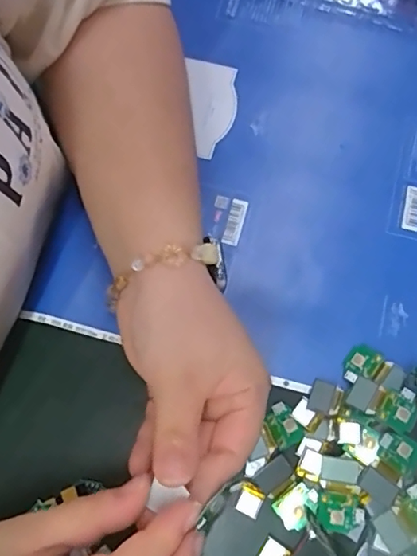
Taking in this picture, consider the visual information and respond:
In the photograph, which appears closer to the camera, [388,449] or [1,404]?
[388,449]

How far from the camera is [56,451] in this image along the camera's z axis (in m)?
0.320

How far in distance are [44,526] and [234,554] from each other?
0.119 metres

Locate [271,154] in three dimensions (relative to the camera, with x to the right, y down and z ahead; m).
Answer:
(0.046, -0.088, 0.366)

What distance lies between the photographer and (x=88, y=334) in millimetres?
330

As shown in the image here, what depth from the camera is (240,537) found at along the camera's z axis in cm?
29.7

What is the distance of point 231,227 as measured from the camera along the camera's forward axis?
34.9 centimetres

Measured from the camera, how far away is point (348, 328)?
1.073ft

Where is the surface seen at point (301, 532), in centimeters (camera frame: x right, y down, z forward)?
(5.3, 14.5, 29.3)

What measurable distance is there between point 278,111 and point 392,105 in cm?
8.2

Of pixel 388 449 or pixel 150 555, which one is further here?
pixel 388 449

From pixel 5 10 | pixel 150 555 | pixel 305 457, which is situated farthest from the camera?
pixel 305 457

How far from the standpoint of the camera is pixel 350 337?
1.066 feet

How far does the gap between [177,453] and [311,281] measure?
0.153 meters

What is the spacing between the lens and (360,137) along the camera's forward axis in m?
0.363

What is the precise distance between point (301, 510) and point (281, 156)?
0.757 feet

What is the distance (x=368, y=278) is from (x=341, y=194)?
62mm

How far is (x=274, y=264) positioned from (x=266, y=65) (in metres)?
0.156

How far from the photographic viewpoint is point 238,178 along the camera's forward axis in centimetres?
36.1

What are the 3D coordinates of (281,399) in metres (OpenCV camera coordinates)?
(0.045, 0.074, 0.315)

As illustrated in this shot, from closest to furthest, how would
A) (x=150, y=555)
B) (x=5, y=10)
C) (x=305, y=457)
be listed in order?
(x=150, y=555) → (x=5, y=10) → (x=305, y=457)

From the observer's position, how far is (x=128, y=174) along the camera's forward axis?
0.951 feet

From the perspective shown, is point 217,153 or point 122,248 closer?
point 122,248
